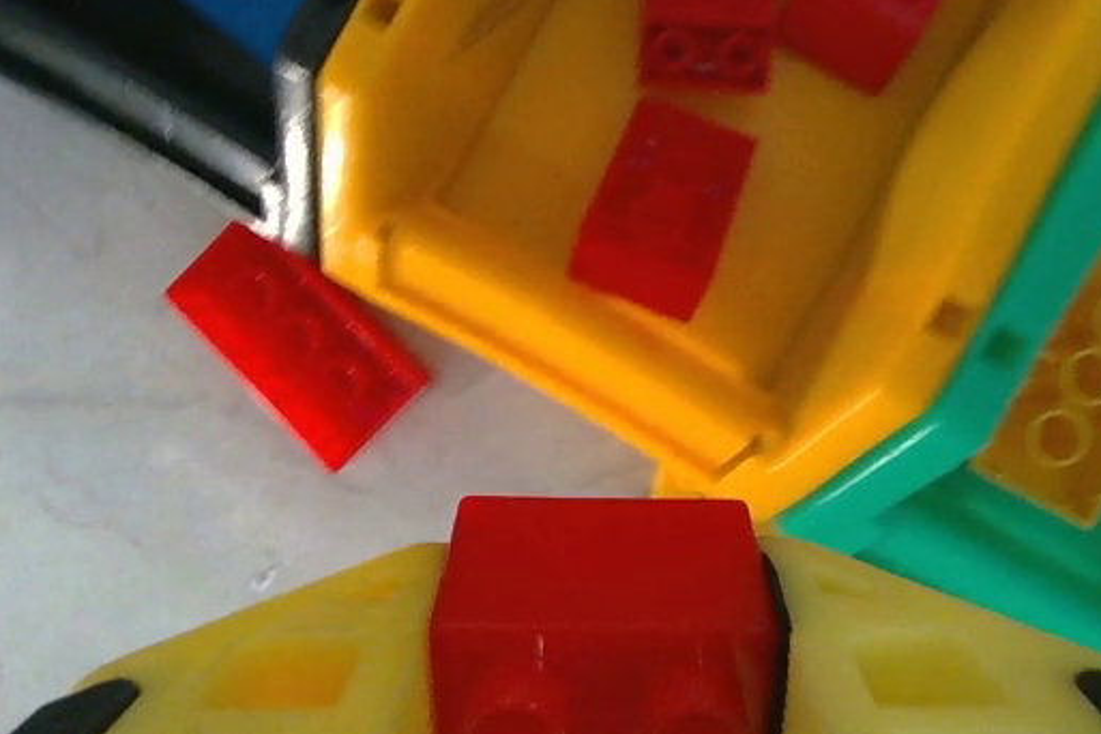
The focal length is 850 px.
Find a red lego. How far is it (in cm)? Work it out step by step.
Position in the image: (606, 610)
Opposite edges: (430, 639), (786, 639)
Apparent size = 786 − 430 = 356 px
Real size ≈ 3.0 cm
Distance = focal length × real size ÷ apparent size = 850 × 3.0 ÷ 356 = 7.2 cm
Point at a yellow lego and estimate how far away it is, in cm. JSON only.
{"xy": [1082, 387], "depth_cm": 19.4}
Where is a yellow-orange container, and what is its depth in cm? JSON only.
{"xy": [556, 333], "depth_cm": 18.4}
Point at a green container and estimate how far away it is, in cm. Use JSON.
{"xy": [1029, 269], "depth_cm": 14.1}
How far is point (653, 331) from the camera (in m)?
0.200
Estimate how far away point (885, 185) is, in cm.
20.8
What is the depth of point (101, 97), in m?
0.200
